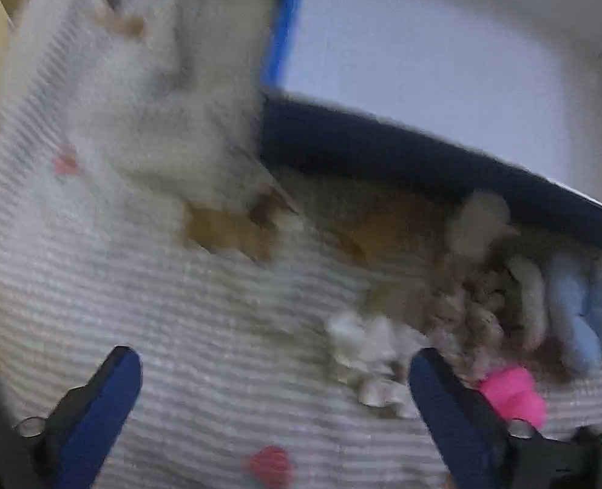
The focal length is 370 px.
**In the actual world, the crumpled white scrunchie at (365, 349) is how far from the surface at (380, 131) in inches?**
3.7 in

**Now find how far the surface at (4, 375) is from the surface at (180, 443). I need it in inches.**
4.7 in

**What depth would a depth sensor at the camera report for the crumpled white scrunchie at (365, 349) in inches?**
6.5 in

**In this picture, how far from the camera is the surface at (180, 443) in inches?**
6.0 in

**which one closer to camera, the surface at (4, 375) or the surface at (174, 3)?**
The surface at (4, 375)

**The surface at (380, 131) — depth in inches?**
5.4 in

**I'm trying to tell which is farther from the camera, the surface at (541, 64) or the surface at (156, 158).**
The surface at (541, 64)

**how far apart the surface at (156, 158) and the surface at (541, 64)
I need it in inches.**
13.3 in

